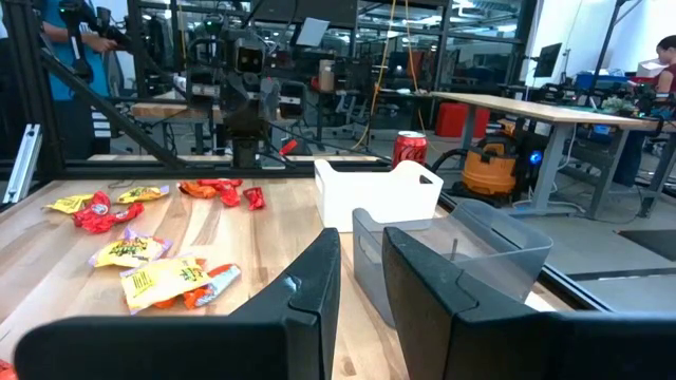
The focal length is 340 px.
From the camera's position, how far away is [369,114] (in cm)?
410.9

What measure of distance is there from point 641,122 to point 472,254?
2989 millimetres

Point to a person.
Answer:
(96, 80)

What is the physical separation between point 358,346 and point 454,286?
0.918ft

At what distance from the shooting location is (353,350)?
31.2 cm

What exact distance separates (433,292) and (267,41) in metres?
0.57

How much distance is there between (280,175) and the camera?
0.75 metres

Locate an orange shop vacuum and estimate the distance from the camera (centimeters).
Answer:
(491, 169), 294.1 centimeters

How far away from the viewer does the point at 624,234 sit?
101.49 inches

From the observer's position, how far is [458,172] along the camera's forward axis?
352.0 cm

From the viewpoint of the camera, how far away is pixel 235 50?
1.777ft

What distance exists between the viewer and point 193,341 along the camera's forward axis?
0.113 ft

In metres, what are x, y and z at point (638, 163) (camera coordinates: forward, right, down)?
(2.969, 2.636, -0.211)

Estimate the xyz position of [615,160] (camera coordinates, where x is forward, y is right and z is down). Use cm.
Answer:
(271.3, 222.3, -21.0)

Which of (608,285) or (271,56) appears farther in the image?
(608,285)

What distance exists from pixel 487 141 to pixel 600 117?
2.704 feet

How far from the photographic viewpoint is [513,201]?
3041 mm

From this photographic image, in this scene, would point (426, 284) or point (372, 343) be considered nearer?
point (426, 284)

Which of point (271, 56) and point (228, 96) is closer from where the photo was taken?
point (228, 96)
